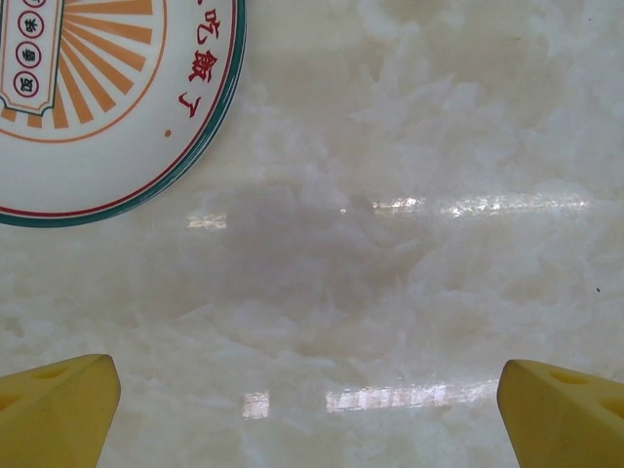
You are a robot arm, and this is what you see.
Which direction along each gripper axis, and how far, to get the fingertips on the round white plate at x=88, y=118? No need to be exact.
Left: 11cm; up: 4cm; forward: 13cm

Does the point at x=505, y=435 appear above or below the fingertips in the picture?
Below

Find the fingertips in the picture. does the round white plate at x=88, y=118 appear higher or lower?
Higher

